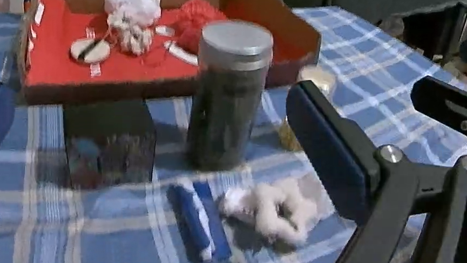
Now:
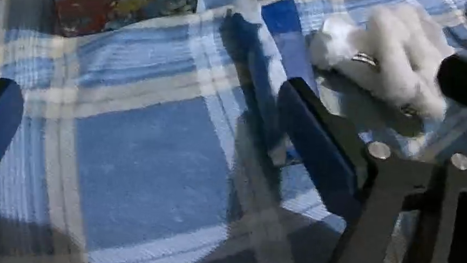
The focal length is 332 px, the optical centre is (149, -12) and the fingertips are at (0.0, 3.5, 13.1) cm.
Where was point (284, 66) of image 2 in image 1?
[206, 213]
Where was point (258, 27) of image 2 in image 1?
[191, 194]
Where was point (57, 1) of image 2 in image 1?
[71, 172]
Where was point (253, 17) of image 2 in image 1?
[188, 187]
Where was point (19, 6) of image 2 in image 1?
[44, 168]
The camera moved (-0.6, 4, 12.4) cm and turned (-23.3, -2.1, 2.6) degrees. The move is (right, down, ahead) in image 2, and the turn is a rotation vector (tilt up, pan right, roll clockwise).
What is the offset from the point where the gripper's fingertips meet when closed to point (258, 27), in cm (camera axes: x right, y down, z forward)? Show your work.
Match in image 1: (191, 194)
Lens distortion: too large to triangulate
Depth by eye ≈ 14.0 cm
Right of the camera ≈ 4.8 cm
Down from the camera ≈ 1.7 cm
From the fingertips = (right, down, depth) − fingertips = (4.8, 1.7, 14.0) − (0.0, 3.5, 13.1) = (4.8, -1.8, 0.9) cm
If I closed now, would that point be between the fingertips? maybe
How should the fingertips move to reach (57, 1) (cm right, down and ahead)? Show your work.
Match in image 1: (71, 172)
Lens distortion: too large to triangulate
Depth by eye ≈ 14.0 cm
Right of the camera = (x − centre x) × depth ÷ focal length = (57 − 149) × 14.0 ÷ 332 = -3.9 cm
Down from the camera = (y − centre y) × depth ÷ focal length = (1 − (-12)) × 14.0 ÷ 332 = 0.5 cm
From the fingertips = (right, down, depth) − fingertips = (-3.9, 0.5, 14.0) − (0.0, 3.5, 13.1) = (-3.9, -3.0, 0.9) cm
If I closed now, would that point be between the fingertips? no
